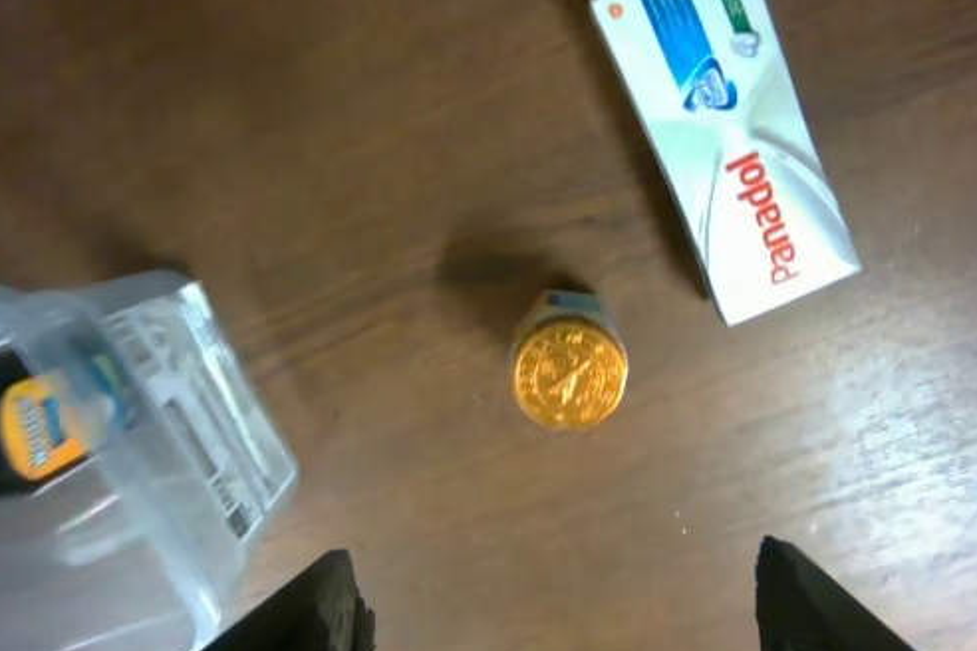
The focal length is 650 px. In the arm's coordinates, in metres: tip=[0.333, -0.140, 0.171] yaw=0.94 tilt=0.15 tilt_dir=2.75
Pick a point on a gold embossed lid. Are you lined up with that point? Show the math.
Gold embossed lid: at (568, 360)
Where the gripper would land: (546, 345)
Error right in the image ~ 0.007 m
Error up in the image ~ -0.005 m
Image right, in the arm's axes = (cos(yaw), sin(yaw)) = (cos(0.94), sin(0.94)) = (0.590, 0.808)
Image up, in the arm's axes = (-sin(yaw), cos(yaw)) = (-0.808, 0.590)
Move = error right * image right + error up * image up = 0.007 * (0.590, 0.808) + (-0.005) * (-0.808, 0.590) = (0.008, 0.003) m
Goal = tip + move = (0.333, -0.140) + (0.008, 0.003) = (0.341, -0.137) m
Length of the move = sqrt(0.008**2 + 0.003**2) = 0.009 m
Lined up (within 0.02 m)? 0.009 < 0.02, so yes
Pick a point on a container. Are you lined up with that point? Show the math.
Container: at (70, 580)
Where the gripper would land: (546, 345)
Error right in the image ~ -0.201 m
Error up in the image ~ -0.110 m
Image right, in the arm's axes = (cos(yaw), sin(yaw)) = (cos(0.94), sin(0.94)) = (0.590, 0.808)
Image up, in the arm's axes = (-sin(yaw), cos(yaw)) = (-0.808, 0.590)
Move = error right * image right + error up * image up = -0.201 * (0.590, 0.808) + (-0.110) * (-0.808, 0.590) = (-0.030, -0.227) m
Goal = tip + move = (0.333, -0.140) + (-0.030, -0.227) = (0.303, -0.367) m
Length of the move = sqrt((-0.030)**2 + (-0.227)**2) = 0.229 m
Lined up (within 0.02 m)? 0.229 >= 0.02, so no
